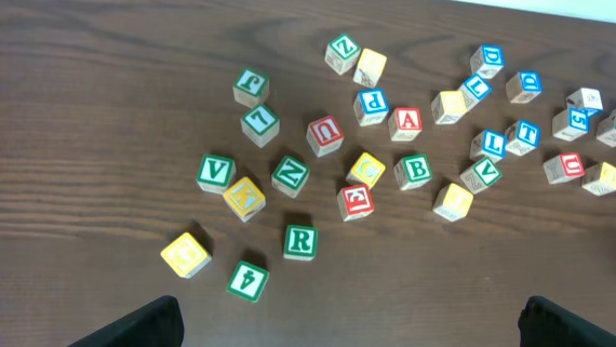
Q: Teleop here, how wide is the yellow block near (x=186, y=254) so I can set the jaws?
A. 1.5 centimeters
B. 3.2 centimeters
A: B
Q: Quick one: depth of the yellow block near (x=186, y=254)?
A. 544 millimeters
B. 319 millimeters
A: B
